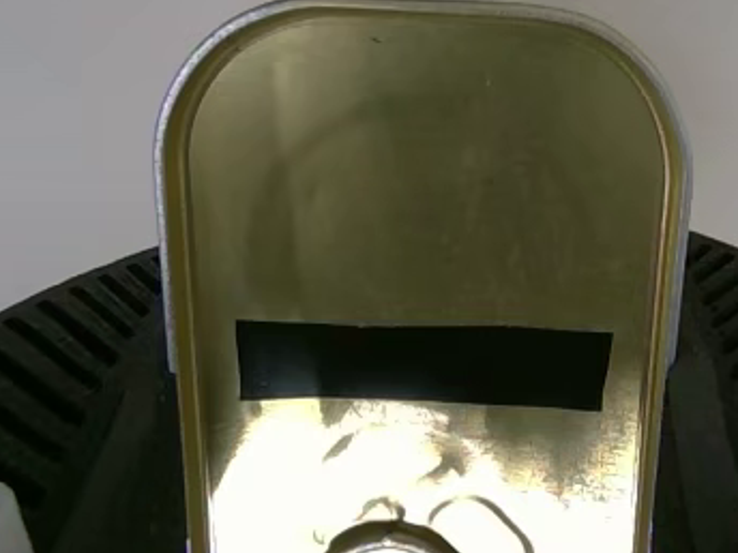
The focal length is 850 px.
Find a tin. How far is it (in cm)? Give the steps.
Location: (419, 178)
Edges: (170, 354), (672, 354)
Span in the image = 672 - 170 = 502 px
True span ~ 5.3 cm
Distance = focal length * true span / span in the image = 850 * 5.3 / 502 = 9.0 cm
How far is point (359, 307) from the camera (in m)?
0.089
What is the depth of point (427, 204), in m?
0.087
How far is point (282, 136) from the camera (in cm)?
8.5
